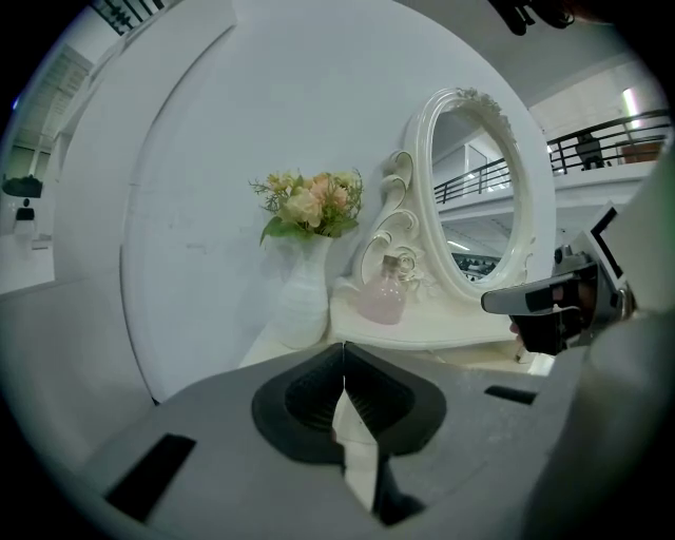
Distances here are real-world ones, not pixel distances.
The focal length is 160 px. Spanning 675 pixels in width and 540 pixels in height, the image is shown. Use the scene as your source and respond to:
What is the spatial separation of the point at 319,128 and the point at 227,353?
0.589 m

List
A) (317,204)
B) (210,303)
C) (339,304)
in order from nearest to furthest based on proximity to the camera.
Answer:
(317,204) → (339,304) → (210,303)

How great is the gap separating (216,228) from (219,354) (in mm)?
320

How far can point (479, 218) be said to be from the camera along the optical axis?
285.6 cm

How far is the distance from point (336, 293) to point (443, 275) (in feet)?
0.783

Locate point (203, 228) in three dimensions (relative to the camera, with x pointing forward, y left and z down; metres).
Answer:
(0.292, 0.312, -0.090)

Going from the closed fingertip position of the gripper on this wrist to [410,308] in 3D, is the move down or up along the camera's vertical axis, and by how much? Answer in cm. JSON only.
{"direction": "down", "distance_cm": 3.6}

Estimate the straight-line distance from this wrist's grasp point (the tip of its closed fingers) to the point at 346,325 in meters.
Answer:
0.099

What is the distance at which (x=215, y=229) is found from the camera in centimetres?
29.6

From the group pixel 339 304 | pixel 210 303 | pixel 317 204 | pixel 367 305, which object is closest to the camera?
pixel 317 204

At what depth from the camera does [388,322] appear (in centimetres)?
23.2

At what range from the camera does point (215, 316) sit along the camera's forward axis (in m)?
0.318

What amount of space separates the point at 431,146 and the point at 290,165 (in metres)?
0.314

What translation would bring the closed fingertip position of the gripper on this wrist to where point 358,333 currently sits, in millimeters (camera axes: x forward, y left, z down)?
(80, -15, 30)

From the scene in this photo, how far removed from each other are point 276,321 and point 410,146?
444 millimetres

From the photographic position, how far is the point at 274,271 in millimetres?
322

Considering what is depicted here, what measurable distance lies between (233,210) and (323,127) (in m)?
0.272

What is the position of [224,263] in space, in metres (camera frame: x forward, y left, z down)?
(0.308, 0.256, -0.010)

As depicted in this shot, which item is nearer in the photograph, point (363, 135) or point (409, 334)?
point (409, 334)

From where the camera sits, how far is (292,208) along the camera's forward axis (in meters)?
0.219

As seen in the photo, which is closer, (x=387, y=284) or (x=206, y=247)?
(x=387, y=284)

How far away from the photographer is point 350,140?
30.0 centimetres

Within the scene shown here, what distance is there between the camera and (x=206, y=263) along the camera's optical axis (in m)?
0.303

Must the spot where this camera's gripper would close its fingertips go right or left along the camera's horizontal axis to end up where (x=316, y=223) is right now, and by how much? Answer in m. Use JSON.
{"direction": "left", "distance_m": 0.039}

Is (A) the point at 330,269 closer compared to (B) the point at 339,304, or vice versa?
(B) the point at 339,304

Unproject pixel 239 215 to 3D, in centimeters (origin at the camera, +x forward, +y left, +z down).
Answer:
(29.9, 21.3, -11.1)

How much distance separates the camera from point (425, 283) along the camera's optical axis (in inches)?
12.81
